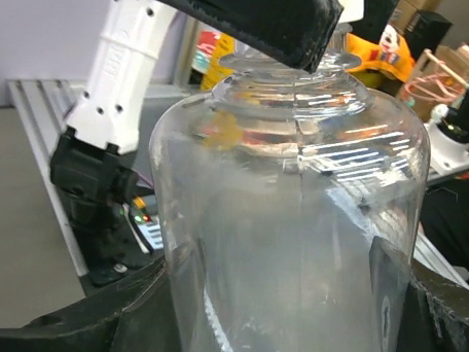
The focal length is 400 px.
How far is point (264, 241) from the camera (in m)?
0.08
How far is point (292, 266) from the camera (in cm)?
8.0
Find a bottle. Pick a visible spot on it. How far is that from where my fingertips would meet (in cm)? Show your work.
Where the fingertips would meet: pixel (286, 245), depth ≈ 14.9 cm
Bottle: pixel (286, 169), depth ≈ 7.3 cm
Forward = object depth - fingertip depth = 7.3 - 14.9 = -7.6 cm
Right of the fingertips ≈ -0.1 cm
Down from the fingertips ≈ -2.3 cm
Straight-line distance = √(forward² + right² + down²) = √((-7.6)² + (-0.1)² + (-2.3)²) = 7.9 cm
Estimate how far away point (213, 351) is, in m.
0.10
